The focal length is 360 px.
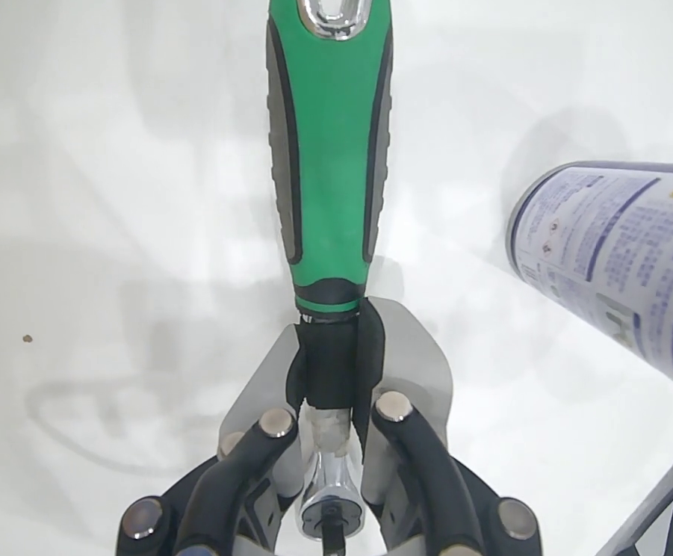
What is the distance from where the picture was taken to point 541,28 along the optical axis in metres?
0.104

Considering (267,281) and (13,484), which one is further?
(13,484)

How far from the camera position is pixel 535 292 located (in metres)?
0.134

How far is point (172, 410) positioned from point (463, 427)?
128mm

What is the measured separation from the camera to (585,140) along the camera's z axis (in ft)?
0.379

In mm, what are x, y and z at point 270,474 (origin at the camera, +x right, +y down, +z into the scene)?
(-15, 43, 76)

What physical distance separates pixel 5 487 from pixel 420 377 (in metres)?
0.219

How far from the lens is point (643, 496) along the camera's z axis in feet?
0.559

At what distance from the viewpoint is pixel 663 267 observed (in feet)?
0.218

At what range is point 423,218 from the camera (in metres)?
0.125

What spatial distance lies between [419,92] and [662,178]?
0.068m

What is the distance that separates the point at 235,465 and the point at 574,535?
0.706 ft

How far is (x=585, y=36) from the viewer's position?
10.5 cm

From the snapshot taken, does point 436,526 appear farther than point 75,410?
No

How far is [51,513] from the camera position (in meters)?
0.175

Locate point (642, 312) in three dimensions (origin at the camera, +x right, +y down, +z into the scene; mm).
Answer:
(64, 7, 71)

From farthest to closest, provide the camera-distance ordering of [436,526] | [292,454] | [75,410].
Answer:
[75,410] > [292,454] > [436,526]

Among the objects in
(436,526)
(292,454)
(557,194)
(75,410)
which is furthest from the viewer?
(75,410)

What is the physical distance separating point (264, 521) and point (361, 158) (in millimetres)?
83

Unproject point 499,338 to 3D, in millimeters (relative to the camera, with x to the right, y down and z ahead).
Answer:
(64, 25, 140)

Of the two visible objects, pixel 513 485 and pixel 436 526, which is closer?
pixel 436 526

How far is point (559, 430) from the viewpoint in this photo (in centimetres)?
15.6

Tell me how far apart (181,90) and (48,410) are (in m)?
0.145
